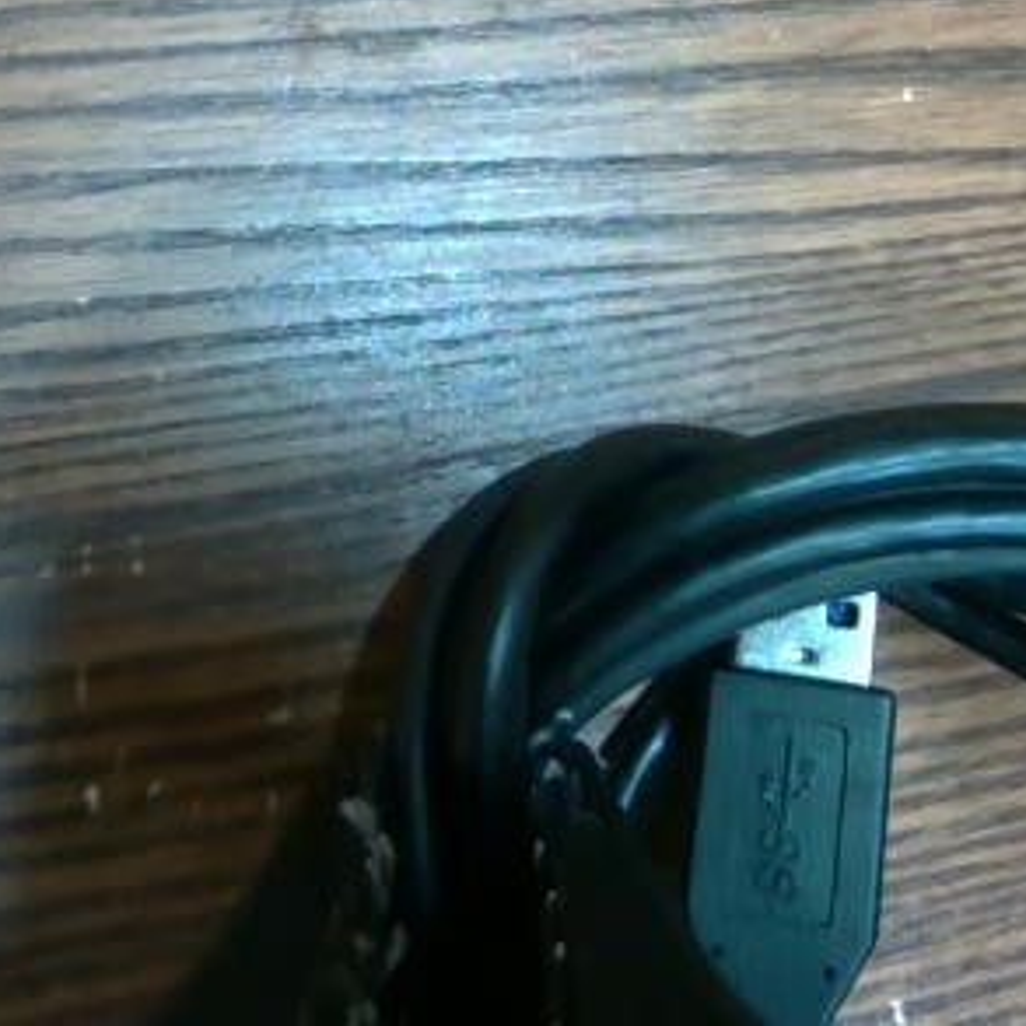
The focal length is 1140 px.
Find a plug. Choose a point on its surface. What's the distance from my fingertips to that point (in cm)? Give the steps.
Where the fingertips would meet: at (475, 800), depth: about 9.5 cm
Plug: at (789, 821), depth: about 9.7 cm
Ahead = object depth - fingertip depth = 9.7 - 9.5 = 0.2 cm
Right of the fingertips: about 2.7 cm
Down from the fingertips: about 0.2 cm
Distance = sqrt(ahead^2 + right^2 + down^2) = sqrt(0.2^2 + 2.7^2 + 0.2^2) = 2.7 cm
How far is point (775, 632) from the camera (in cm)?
9.8
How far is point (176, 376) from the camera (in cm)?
10.3
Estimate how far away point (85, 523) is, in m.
0.100
